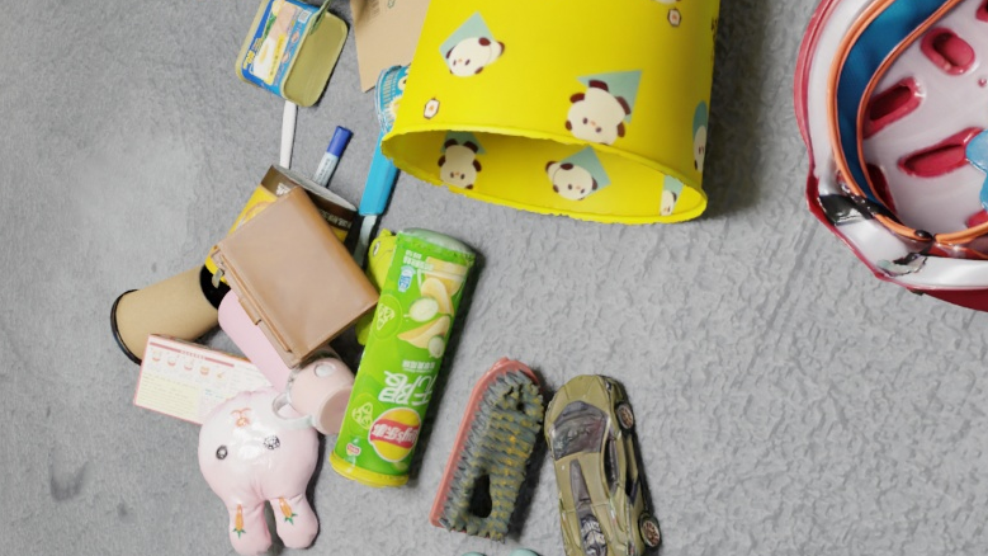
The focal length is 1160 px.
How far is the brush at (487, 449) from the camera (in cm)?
93.3
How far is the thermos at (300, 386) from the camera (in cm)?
110.3
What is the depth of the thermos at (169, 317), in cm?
125.7
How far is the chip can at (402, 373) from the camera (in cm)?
100.4
